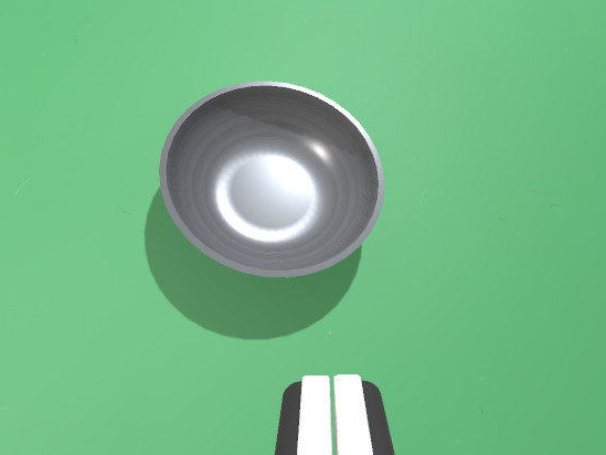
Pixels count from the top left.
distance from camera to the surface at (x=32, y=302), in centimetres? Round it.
Approximately 19 cm.
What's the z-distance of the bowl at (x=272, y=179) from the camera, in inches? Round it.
Approximately 9 in.
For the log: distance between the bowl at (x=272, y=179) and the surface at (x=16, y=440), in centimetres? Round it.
Approximately 15 cm.
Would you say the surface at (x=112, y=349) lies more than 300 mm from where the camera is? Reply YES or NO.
NO.
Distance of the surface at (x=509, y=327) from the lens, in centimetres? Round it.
Approximately 22 cm.
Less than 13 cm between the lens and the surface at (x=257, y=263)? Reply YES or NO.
NO.
